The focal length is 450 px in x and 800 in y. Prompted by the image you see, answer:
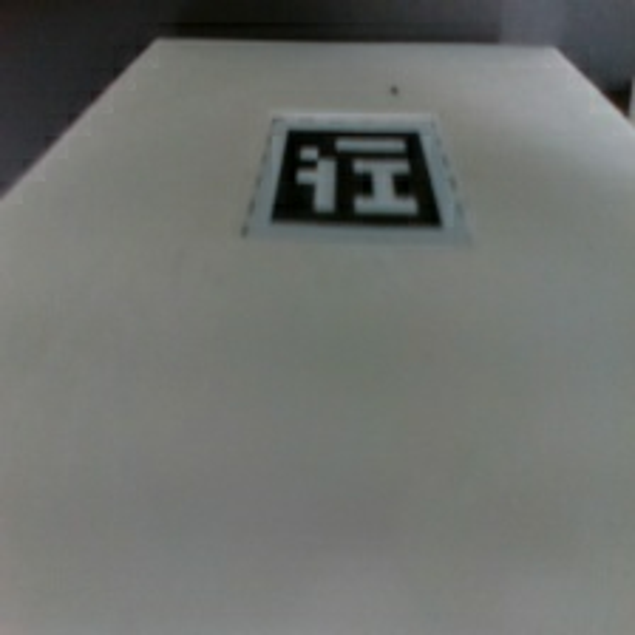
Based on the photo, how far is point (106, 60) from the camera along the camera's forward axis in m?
0.107

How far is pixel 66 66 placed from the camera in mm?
107

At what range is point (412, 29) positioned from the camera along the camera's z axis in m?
0.109

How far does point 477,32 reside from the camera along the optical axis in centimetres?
10.9

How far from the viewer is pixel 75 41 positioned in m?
0.105

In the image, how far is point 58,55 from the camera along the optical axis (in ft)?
0.347

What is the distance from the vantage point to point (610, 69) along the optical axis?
0.112 m

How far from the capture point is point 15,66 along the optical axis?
0.106m
